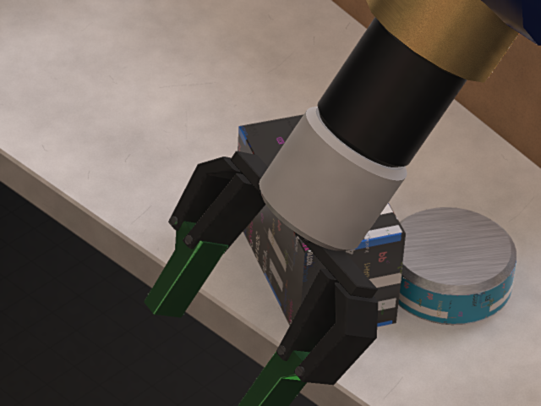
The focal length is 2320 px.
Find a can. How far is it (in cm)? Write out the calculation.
Position in the image: (456, 266)
Opposite edges: (402, 265), (515, 267)
Span in pixels = sqrt((515 - 402)^2 + (267 - 265)^2) = 113 px
True span: about 7.4 cm
Distance from the camera = focal length * true span / span in pixels = 2320 * 7.4 / 113 = 151.9 cm
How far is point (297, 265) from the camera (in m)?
1.456
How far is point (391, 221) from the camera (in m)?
1.461
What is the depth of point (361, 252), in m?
1.451
